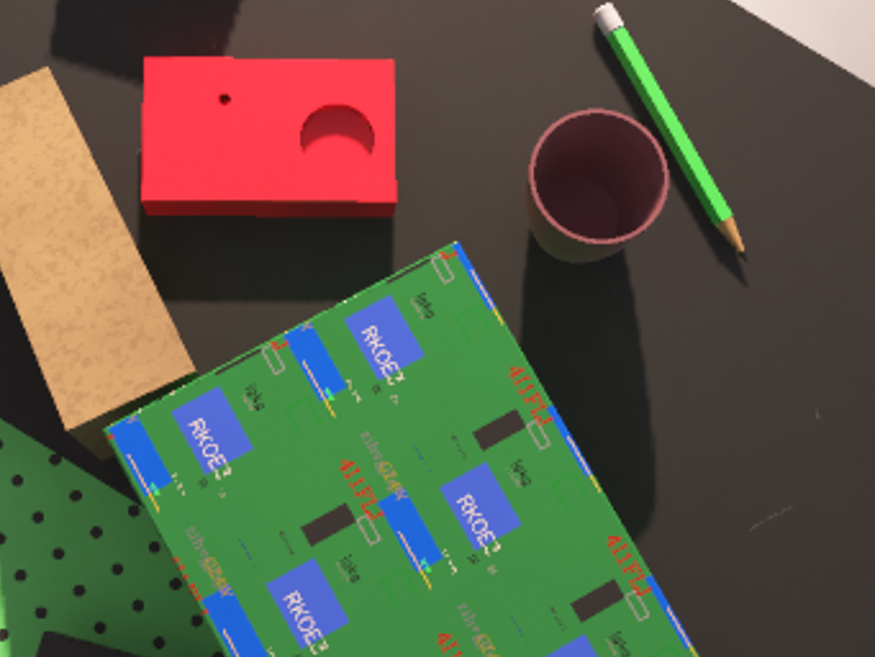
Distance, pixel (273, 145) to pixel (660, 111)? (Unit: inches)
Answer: 5.9 inches
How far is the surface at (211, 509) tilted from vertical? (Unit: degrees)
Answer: 90°
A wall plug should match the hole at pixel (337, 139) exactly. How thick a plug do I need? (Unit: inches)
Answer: 1.1 inches
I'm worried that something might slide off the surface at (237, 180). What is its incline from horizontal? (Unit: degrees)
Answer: 0°
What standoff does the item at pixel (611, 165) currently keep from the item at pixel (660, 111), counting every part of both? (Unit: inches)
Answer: 1.1 inches
